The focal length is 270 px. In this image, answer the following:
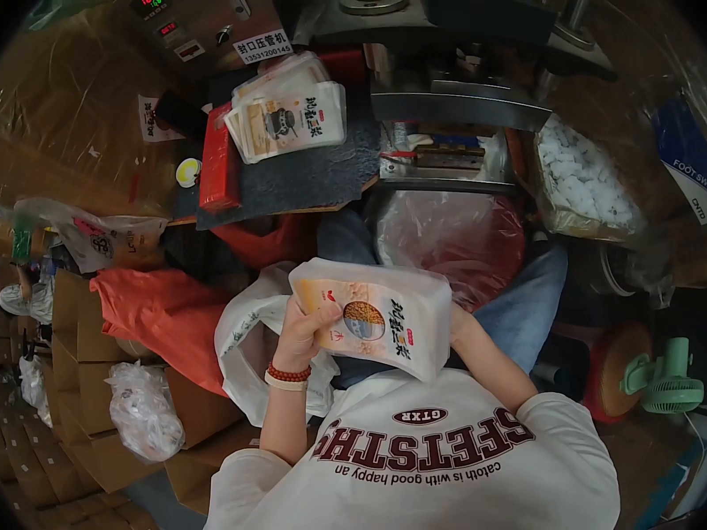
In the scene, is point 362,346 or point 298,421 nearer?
point 362,346

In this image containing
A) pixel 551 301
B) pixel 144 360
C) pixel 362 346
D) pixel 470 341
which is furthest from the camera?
pixel 144 360

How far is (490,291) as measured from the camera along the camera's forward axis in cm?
55.6

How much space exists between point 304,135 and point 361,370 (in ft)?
1.43

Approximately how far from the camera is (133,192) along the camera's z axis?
36.6cm

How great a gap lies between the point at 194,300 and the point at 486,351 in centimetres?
62.0

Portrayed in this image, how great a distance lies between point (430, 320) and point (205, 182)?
1.393 feet

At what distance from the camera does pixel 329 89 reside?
389 millimetres

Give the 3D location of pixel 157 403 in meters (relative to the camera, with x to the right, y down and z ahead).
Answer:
(-0.622, 0.433, 0.610)

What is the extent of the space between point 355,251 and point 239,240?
1.090ft

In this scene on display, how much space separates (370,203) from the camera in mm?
722

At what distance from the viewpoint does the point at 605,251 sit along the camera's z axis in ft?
2.32

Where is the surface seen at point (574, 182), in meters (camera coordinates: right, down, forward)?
(0.353, -0.135, 0.314)

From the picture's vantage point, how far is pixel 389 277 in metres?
0.26

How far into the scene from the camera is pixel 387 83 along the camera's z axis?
0.777ft

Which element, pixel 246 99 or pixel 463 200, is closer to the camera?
pixel 246 99

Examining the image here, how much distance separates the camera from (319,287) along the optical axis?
0.976ft

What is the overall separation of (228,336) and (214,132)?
392 millimetres

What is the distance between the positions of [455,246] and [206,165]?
0.63 metres

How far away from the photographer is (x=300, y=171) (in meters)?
0.44

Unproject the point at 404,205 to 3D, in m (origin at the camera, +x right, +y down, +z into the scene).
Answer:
(0.117, -0.137, 0.611)

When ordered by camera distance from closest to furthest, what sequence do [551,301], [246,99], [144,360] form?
[246,99] < [551,301] < [144,360]
